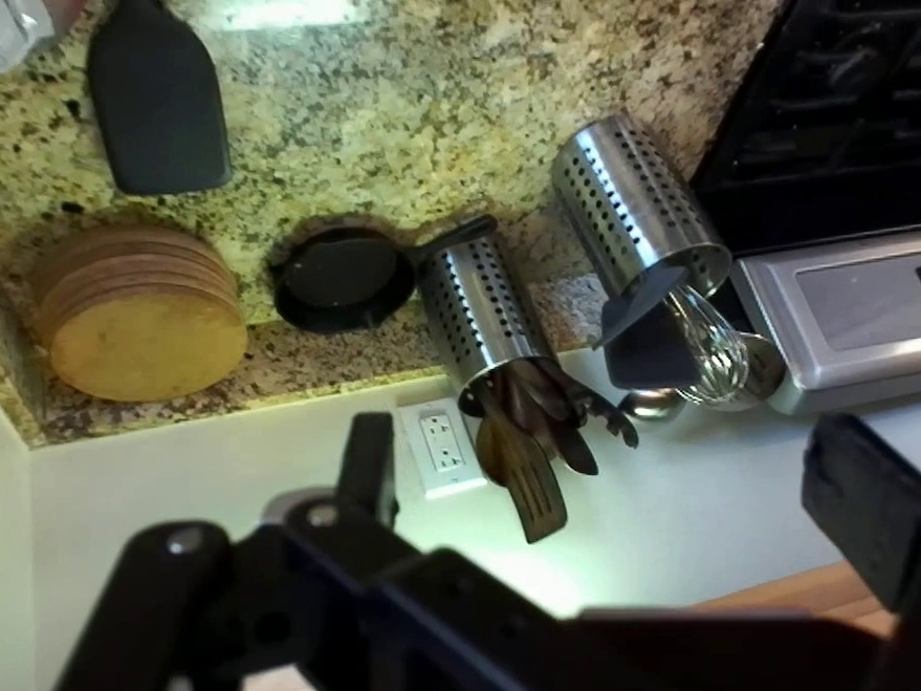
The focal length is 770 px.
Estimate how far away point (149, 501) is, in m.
0.778
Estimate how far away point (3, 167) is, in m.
0.621
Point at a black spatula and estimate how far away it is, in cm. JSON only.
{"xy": [148, 66], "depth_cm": 57.9}
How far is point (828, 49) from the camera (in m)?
0.793
